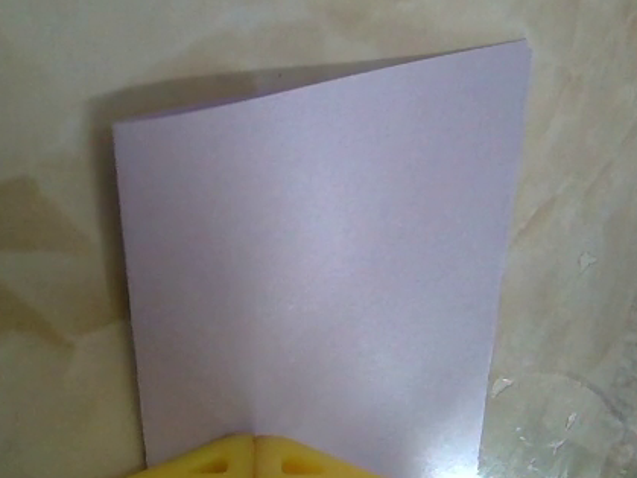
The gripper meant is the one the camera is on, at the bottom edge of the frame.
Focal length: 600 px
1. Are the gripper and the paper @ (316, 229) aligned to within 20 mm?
No.
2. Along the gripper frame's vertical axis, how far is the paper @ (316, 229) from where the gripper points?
Up: 35 mm.
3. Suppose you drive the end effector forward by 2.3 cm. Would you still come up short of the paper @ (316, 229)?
No.
